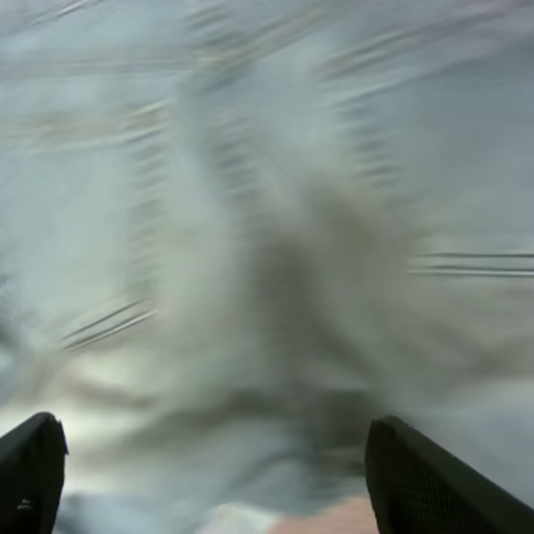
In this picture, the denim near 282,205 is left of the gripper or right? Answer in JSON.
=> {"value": "right"}
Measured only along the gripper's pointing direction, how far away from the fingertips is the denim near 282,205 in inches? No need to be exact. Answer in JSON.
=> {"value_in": 7}
